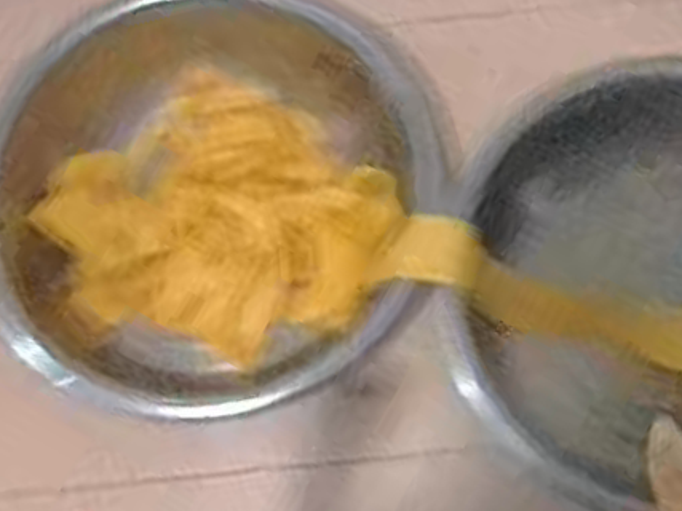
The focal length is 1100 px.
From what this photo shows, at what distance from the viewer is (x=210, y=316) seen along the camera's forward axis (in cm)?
138.3

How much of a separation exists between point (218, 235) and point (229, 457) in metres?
0.297

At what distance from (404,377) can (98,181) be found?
1.492ft

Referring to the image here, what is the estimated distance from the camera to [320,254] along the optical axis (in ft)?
4.497

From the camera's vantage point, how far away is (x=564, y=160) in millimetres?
1298

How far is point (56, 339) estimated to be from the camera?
1408 millimetres

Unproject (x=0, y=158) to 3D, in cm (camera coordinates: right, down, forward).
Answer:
(-43.1, -12.2, 139.7)

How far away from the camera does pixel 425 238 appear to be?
4.343ft

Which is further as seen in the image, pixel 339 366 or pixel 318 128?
pixel 318 128

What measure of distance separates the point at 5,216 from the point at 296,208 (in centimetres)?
37.3

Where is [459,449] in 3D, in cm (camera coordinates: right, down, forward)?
(14.5, 23.7, 134.8)

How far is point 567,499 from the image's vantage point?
133.9 centimetres

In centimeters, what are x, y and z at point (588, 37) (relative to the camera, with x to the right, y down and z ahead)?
(38.0, -33.5, 168.1)

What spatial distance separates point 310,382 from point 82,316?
33.0 cm

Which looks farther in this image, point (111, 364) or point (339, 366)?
point (111, 364)

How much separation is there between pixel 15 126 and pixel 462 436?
0.685 metres

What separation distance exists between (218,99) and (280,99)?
0.266 ft

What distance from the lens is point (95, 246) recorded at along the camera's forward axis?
1388 mm

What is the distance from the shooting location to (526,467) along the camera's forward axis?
1.344m

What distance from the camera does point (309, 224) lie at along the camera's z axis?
1.375 meters
